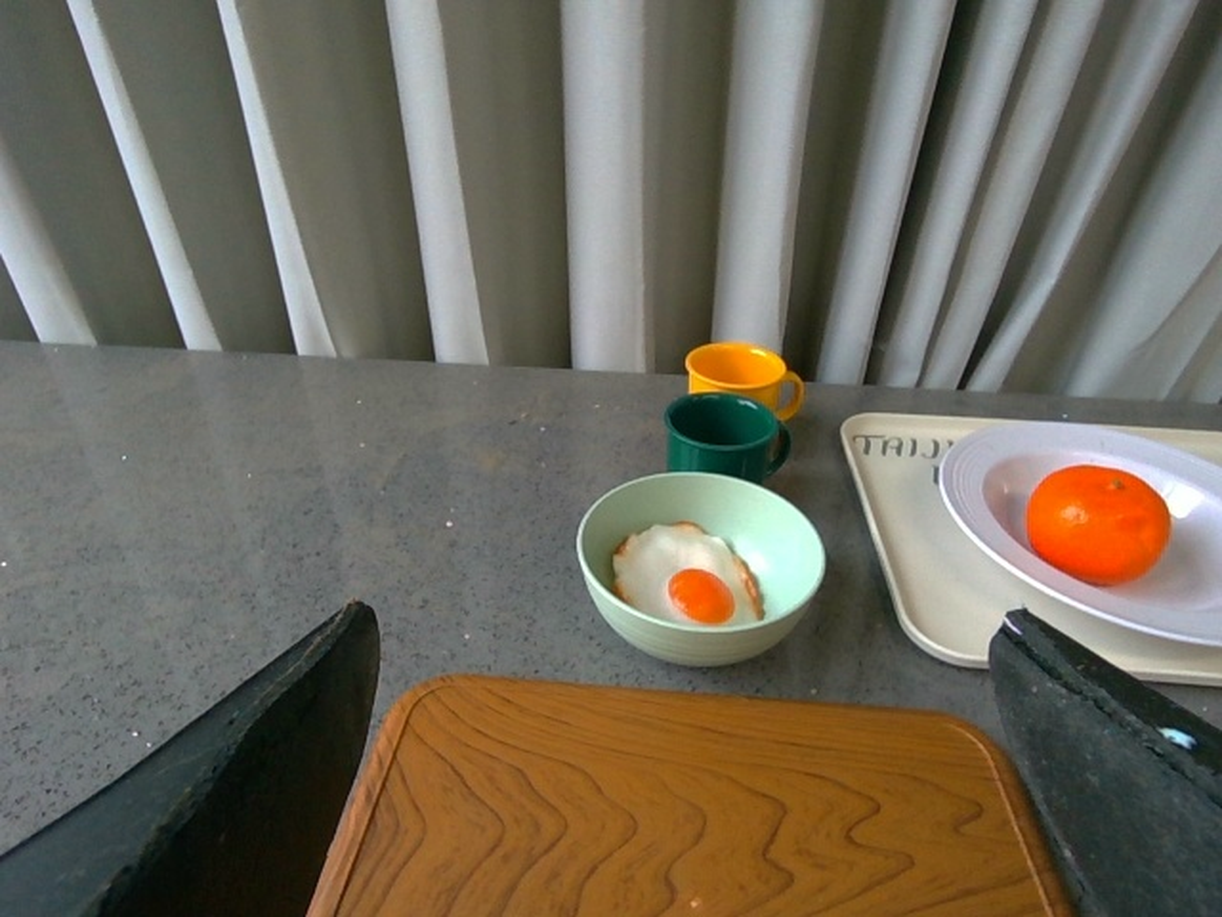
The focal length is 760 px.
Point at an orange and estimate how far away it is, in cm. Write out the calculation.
Location: (1096, 520)
Opposite edges: (1071, 574), (1123, 470)
Apparent size = √((1123 − 1071)² + (574 − 470)²) = 116 px
Real size ≈ 6.7 cm
Distance from the camera = focal length × real size ÷ apparent size = 760 × 6.7 ÷ 116 = 43.9 cm
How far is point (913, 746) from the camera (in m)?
0.345
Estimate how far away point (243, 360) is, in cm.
71.9
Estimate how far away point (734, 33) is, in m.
0.540
